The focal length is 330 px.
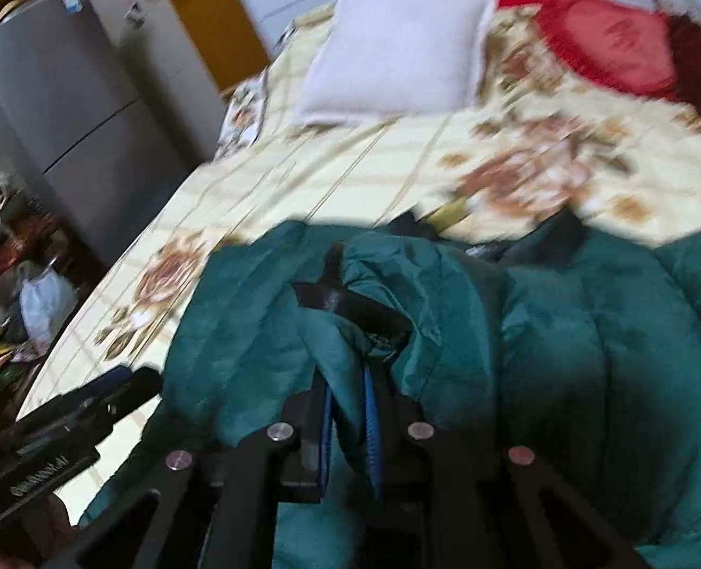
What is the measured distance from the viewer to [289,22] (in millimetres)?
832

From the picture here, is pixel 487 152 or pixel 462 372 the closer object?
pixel 462 372

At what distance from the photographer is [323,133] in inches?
24.13

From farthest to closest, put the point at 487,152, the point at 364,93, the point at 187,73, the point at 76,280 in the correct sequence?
the point at 187,73 > the point at 76,280 > the point at 364,93 > the point at 487,152

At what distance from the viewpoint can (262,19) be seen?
843mm

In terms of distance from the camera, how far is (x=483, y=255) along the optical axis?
22.3cm

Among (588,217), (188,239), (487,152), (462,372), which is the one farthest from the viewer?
(188,239)

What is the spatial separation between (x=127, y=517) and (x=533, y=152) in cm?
45.7

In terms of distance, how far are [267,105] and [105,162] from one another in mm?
715

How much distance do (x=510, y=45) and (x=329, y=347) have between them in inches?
33.86

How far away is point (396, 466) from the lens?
0.215 ft

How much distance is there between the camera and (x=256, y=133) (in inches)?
32.09

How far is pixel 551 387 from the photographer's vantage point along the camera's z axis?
0.121 m

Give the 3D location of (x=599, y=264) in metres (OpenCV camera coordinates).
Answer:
(0.166, -0.013, 0.170)

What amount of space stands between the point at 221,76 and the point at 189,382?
1318 mm

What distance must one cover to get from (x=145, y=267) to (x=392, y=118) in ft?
1.707

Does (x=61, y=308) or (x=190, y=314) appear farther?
(x=61, y=308)

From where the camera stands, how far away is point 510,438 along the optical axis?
11.7 centimetres

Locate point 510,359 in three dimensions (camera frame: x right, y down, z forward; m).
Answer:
(0.074, 0.035, 0.135)

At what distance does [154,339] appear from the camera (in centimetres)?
34.2

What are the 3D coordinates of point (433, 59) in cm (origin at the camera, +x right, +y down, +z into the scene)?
(15.9, -42.5, 49.9)

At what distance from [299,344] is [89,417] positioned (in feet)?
0.423

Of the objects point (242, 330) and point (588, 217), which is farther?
point (588, 217)
